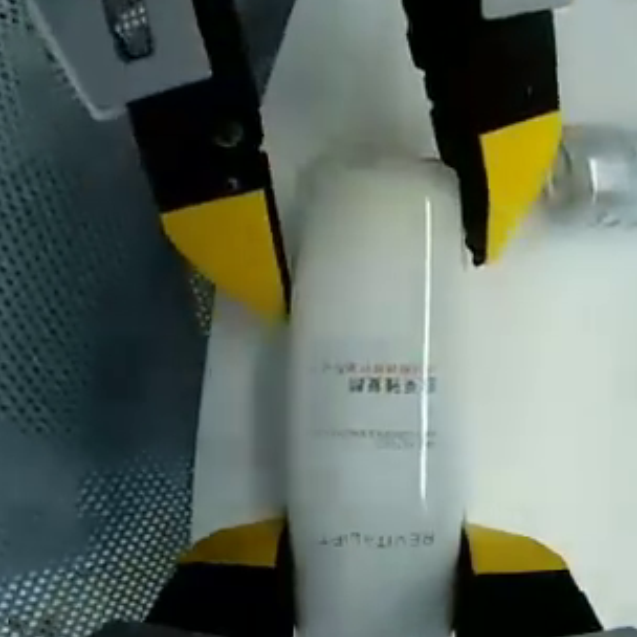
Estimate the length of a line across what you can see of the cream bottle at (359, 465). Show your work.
Actual span ≈ 3.6 cm
Edge pixels: (288, 465), (460, 466)
Apparent span = √((460 − 288)² + (466 − 465)²) = 172 px
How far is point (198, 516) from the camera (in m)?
0.12
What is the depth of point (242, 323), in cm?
12.9
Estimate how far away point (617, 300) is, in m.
0.13
